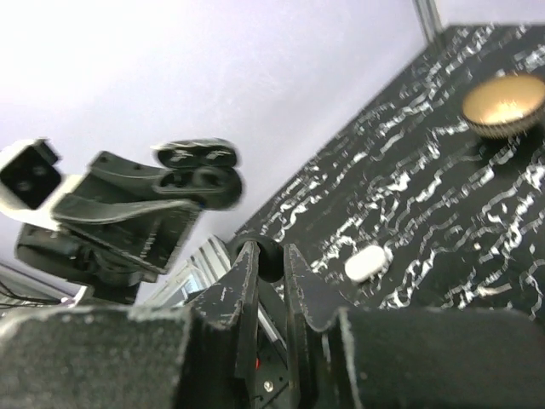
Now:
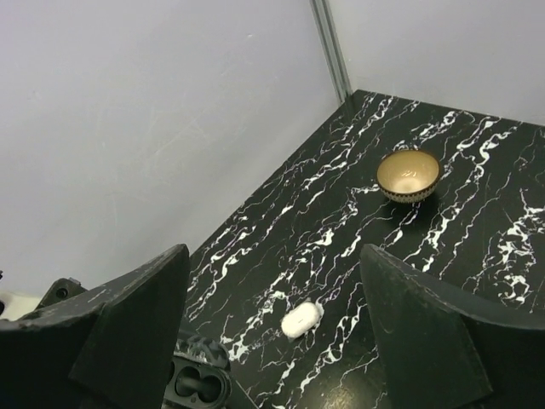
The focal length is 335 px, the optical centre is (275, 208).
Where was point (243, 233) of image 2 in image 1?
[314, 183]
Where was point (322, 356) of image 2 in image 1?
[386, 300]
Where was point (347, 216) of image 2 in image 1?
[426, 159]
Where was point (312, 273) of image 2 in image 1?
[383, 218]
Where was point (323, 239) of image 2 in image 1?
[397, 184]
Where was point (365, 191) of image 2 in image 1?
[450, 132]
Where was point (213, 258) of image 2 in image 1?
[283, 207]
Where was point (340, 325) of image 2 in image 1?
[410, 271]
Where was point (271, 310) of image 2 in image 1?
[336, 255]
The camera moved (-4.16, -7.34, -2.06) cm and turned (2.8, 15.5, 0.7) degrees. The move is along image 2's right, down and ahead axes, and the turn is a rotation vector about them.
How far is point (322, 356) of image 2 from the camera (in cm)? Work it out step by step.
Same point in image 1: (386, 300)
Lens distortion: small
Without the rotation = (386, 300) rotated by (-2.8, -15.5, -0.7) degrees = (294, 312)
Shift in y = 312 - 356 = -44 px
Pixels from centre = 312 - 208 = 104 px
Depth = (focal length × move down - pixels from centre × move ahead) / shift = (335 × (-7.34) - 104 × (-2.06)) / (-44) = (-2458.9 - (-214.24)) / (-44) = -2244.66 / (-44) = 51.0 cm
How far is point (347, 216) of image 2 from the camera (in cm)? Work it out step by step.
Same point in image 1: (426, 159)
Lens distortion: small
Without the rotation = (426, 159) rotated by (-2.8, -15.5, -0.7) degrees = (326, 178)
Shift in y = 178 - 216 = -38 px
Pixels from centre = 178 - 208 = -30 px
Depth = (focal length × move down - pixels from centre × move ahead) / shift = (335 × (-7.34) - (-30) × (-2.06)) / (-38) = (-2458.9 - 61.8) / (-38) = -2520.7 / (-38) = 66.3 cm
